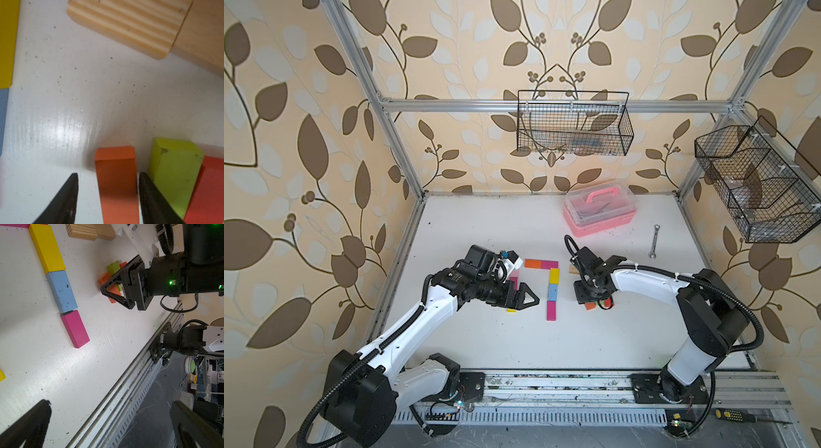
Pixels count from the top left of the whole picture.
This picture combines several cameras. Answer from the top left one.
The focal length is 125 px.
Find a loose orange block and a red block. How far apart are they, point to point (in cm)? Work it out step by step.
Loose orange block: at (117, 174), depth ≈ 8.4 cm
Red block: at (219, 184), depth ≈ 9.1 cm
Offset across the image ≈ 7.6 cm
Depth offset = 9.1 − 8.4 = 0.7 cm
Distance = √(offset across the image² + depth offset²) = √(7.6² + 0.7²) = 7.6 cm
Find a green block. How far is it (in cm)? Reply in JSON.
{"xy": [175, 164], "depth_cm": 8.8}
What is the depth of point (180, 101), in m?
0.094
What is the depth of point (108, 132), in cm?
10.2
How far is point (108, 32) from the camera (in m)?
0.074
